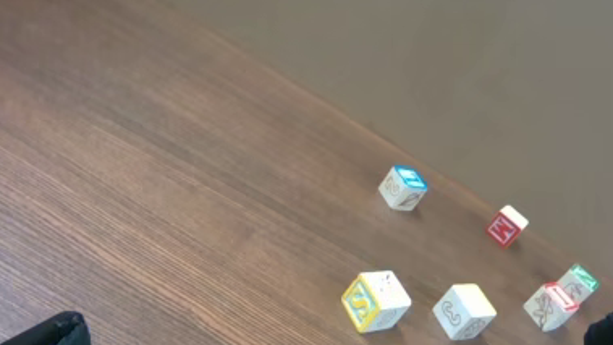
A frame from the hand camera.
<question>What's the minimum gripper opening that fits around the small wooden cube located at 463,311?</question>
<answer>Around 3.8cm across.</answer>
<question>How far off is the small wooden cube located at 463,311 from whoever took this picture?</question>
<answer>About 38.5cm from the camera.</answer>
